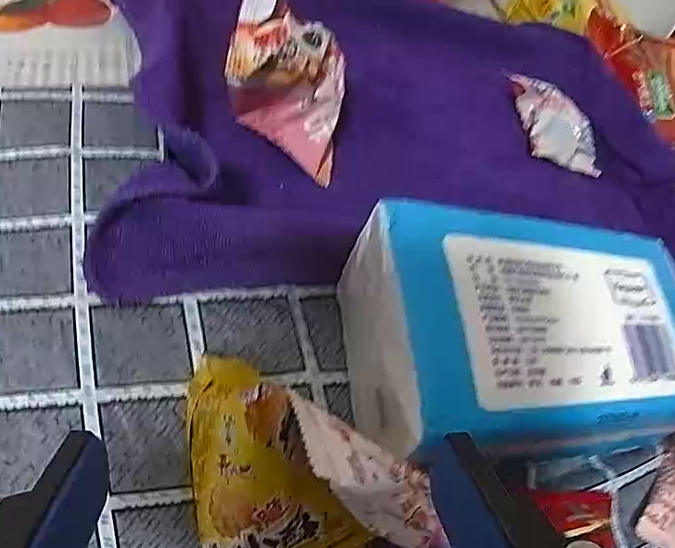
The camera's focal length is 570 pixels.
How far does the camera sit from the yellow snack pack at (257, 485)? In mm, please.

146 mm

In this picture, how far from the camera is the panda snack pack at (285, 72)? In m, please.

0.234 m

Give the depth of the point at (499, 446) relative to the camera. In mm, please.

179 mm

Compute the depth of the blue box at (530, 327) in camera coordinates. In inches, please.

7.3 in

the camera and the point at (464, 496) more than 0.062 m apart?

yes

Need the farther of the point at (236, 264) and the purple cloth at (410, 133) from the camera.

the purple cloth at (410, 133)

